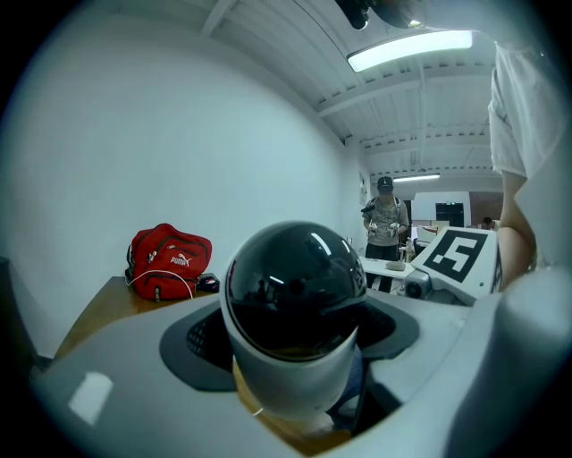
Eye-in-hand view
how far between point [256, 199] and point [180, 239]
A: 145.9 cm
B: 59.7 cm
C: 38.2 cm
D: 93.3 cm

B

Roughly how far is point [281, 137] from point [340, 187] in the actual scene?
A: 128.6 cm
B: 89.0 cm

A

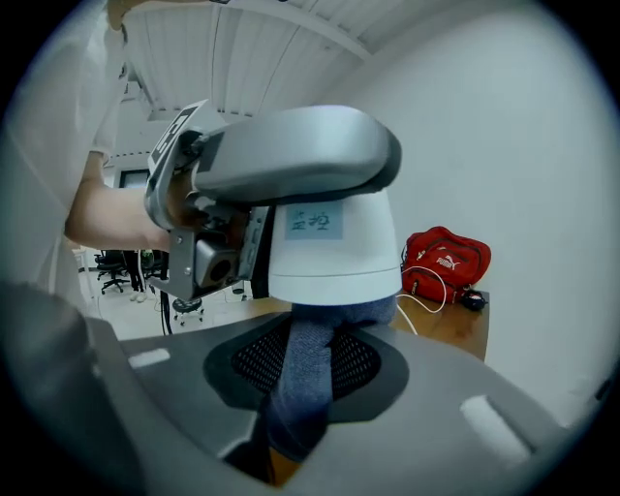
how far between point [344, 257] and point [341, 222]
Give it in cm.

1.7 cm.

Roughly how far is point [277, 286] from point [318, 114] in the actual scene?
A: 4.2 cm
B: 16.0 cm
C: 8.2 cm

C

